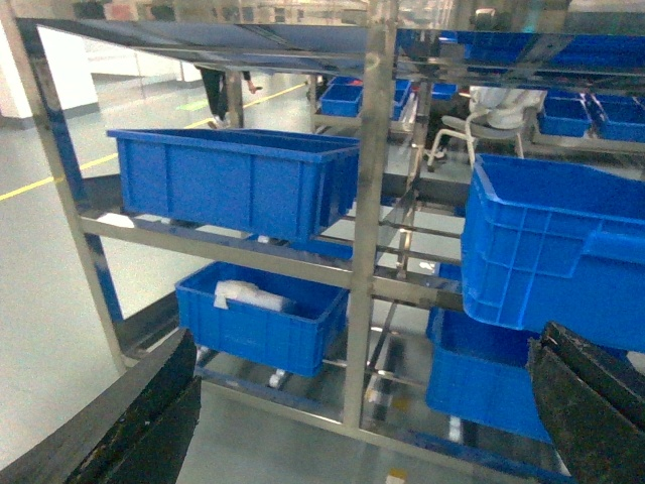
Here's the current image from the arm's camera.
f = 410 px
### If I drew a straight line from the spot at pixel (x=574, y=248) to the spot at pixel (x=577, y=437), how long would it be? Measure in m. Leave out the unit.
0.449

### camera to the spot at pixel (x=577, y=437) distance pls
Measure in m. Leave out the unit.
0.083

### Which is farther out, the spot at pixel (x=309, y=371) or the spot at pixel (x=301, y=168)?
spot at pixel (x=309, y=371)

### Compare the depth of the spot at pixel (x=574, y=248) and the spot at pixel (x=272, y=331). Which is farther?
spot at pixel (x=272, y=331)

### distance camera the spot at pixel (x=562, y=240)
Measure in m. Leave out the unit.
0.468

### please estimate depth for the spot at pixel (x=629, y=271)
Measure in m. Leave out the unit.
0.456

### Any idea how far the spot at pixel (x=309, y=371) is from the spot at pixel (x=272, y=331)? Measure in m. Leave out the unit.
0.140

